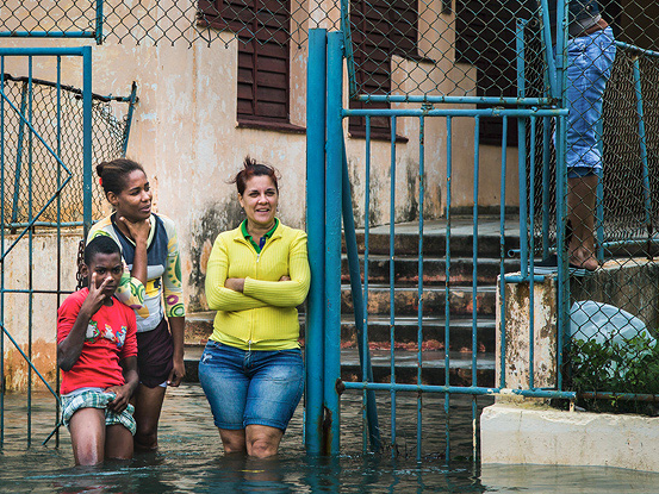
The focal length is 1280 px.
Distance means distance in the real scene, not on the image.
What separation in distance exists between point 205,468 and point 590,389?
1777mm

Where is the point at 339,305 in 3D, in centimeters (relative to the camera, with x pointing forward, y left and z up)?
(602, -4, -27)

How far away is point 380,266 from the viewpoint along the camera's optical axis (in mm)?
9691

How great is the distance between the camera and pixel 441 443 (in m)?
6.55

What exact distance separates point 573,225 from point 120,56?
13.9 ft

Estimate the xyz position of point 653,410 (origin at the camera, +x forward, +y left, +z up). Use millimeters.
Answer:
(5617, -1399, -703)

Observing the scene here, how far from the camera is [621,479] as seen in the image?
217 inches

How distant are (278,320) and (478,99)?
1.46 m

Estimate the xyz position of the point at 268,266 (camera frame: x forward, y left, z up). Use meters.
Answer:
(6.04, 0.29, -0.09)

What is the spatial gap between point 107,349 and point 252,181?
103 cm

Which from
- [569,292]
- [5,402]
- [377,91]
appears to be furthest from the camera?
[377,91]

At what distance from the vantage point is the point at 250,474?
5.77 meters

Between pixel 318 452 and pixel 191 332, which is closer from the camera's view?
pixel 318 452

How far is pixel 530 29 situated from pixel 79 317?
2.61 m

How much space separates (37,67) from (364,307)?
463cm

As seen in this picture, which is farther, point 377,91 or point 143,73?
point 377,91

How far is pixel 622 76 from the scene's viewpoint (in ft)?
24.7

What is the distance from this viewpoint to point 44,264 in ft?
28.7

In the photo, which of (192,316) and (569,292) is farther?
(192,316)

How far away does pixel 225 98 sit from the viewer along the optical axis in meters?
10.2

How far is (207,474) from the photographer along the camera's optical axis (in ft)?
19.0

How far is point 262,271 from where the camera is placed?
604 cm

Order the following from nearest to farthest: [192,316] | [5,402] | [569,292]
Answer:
[569,292], [5,402], [192,316]
